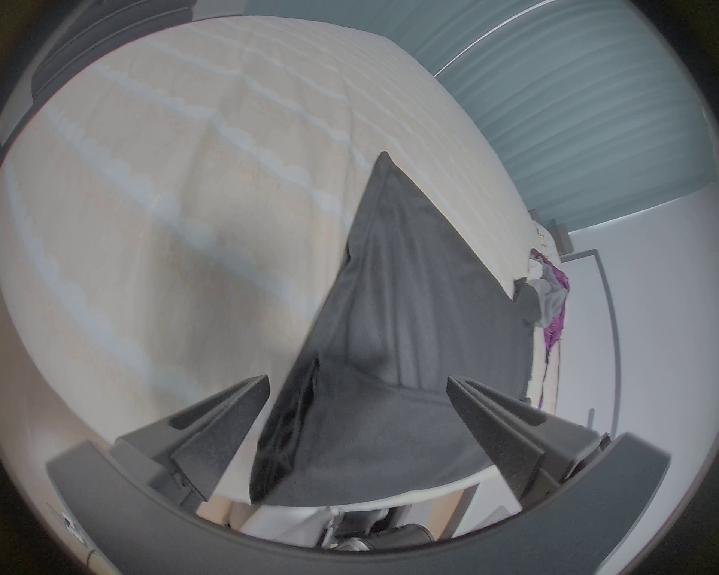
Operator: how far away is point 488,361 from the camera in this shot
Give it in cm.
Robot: 25.1 cm
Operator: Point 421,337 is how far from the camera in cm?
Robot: 17.5 cm
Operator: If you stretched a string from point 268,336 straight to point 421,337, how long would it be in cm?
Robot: 13.2 cm
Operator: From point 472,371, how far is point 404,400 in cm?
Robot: 13.3 cm
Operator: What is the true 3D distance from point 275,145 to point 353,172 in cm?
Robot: 7.4 cm
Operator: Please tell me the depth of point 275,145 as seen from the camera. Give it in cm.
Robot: 12.7 cm
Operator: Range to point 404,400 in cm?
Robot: 14.7 cm
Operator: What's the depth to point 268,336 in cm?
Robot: 10.7 cm
